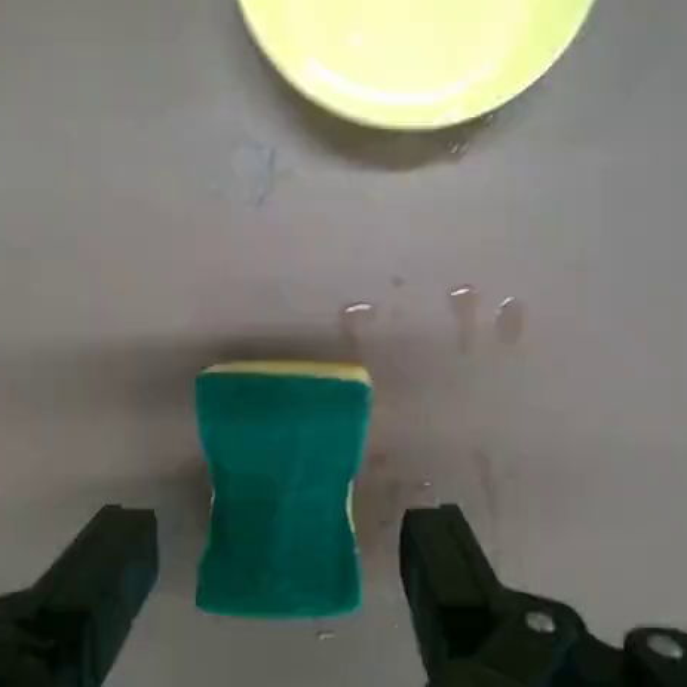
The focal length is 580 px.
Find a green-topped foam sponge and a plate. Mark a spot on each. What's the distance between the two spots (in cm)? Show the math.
Green-topped foam sponge: pixel (282, 426), depth ≈ 21.8 cm
Plate: pixel (408, 52), depth ≈ 22.0 cm
Difference across the image ≈ 15.2 cm
Depth difference = 22.0 - 21.8 = 0.2 cm
Straight-line distance = √(difference across the image² + depth difference²) = √(15.2² + 0.2²) = 15.2 cm
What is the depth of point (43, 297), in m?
0.24
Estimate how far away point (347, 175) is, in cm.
23.4
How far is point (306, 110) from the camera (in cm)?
23.0
